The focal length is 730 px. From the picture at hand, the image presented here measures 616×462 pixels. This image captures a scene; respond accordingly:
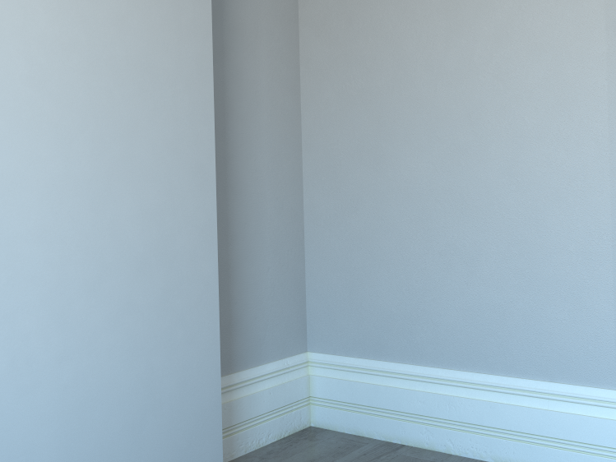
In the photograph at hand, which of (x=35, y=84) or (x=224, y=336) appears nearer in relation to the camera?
(x=35, y=84)

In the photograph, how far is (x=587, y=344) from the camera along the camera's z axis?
9.41ft

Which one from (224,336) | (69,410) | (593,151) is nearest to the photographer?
(69,410)

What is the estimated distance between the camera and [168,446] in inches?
102

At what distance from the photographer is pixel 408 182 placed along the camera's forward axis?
130 inches

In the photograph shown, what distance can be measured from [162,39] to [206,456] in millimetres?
1526

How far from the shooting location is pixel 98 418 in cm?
234

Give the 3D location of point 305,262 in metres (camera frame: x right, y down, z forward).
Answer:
(-0.01, 0.16, 3.67)

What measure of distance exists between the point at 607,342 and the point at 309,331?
1.43 meters

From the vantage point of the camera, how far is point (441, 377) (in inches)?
127

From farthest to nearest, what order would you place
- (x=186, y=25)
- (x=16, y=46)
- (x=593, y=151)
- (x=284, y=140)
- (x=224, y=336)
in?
(x=284, y=140), (x=224, y=336), (x=593, y=151), (x=186, y=25), (x=16, y=46)

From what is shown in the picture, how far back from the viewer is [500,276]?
121 inches

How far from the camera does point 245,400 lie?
3.26 meters

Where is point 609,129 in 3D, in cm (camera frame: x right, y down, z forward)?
(115, -39, 277)

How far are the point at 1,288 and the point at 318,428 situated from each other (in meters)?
1.95

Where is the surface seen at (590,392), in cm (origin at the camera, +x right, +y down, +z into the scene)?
(109, 62, 286)

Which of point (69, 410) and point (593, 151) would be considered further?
point (593, 151)

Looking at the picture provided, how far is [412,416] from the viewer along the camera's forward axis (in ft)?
10.8

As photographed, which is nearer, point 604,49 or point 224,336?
point 604,49

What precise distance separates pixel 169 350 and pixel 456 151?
4.86 ft

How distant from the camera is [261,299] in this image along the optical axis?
3.41 meters

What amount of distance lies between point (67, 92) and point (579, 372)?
2161 mm
